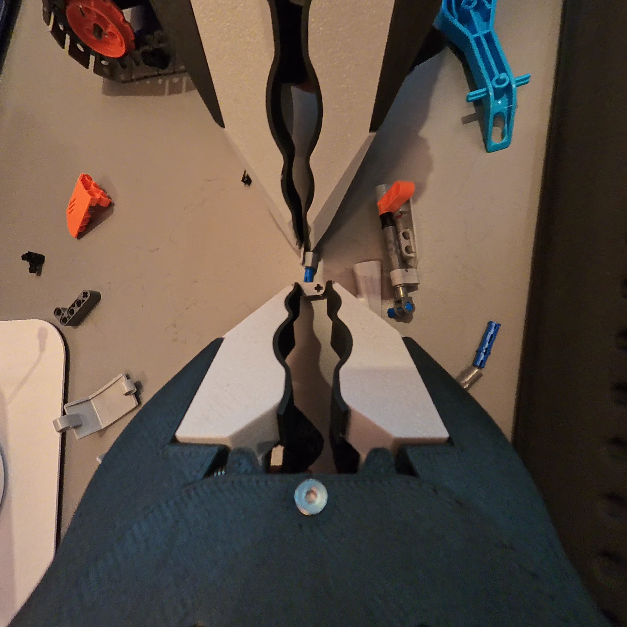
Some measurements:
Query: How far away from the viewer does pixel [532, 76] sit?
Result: about 5.5 in
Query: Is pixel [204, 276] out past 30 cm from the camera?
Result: no
